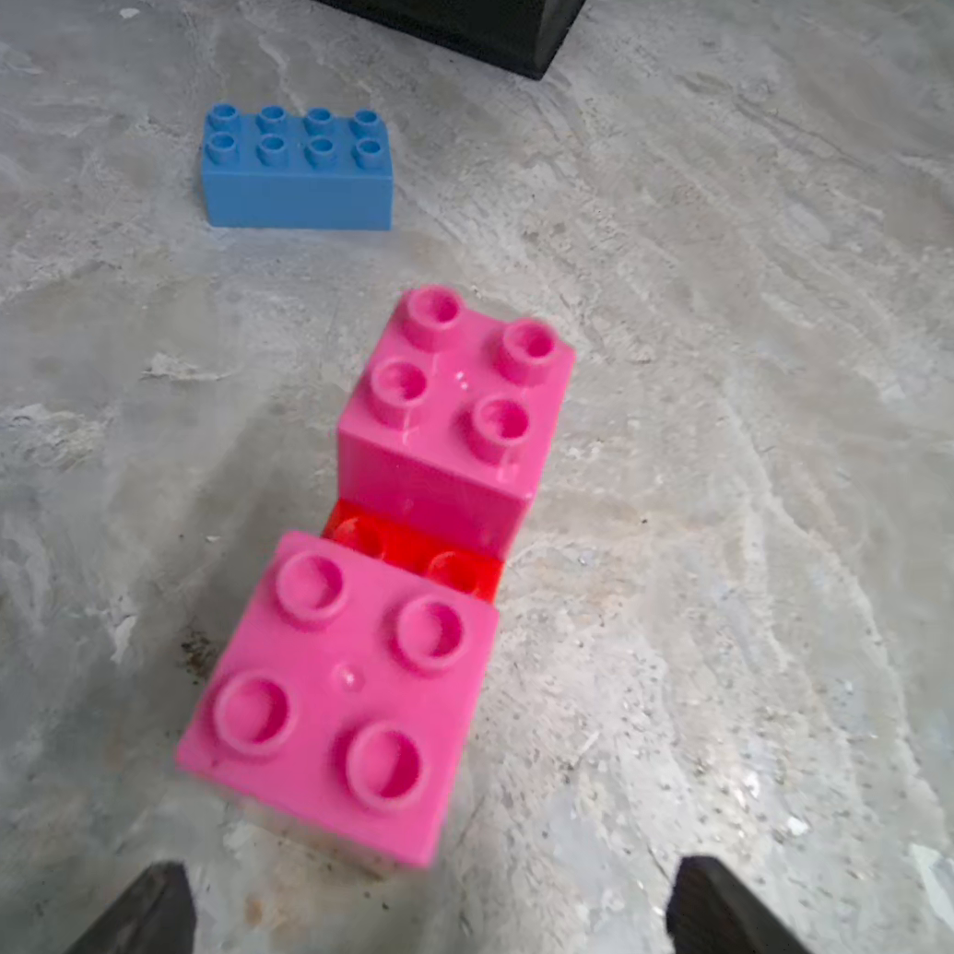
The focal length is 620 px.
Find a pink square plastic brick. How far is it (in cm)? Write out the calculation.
Position in the image: (333, 721)
Endpoints: (226, 649), (465, 743)
Size in pixels = √((465 - 226)² + (743 - 649)²) = 257 px
Real size ≈ 3.1 cm
Distance from the camera = focal length · real size / size in pixels = 620 · 3.1 / 257 = 7.5 cm
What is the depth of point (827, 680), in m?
0.163
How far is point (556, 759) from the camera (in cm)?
14.8
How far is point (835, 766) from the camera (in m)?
0.153
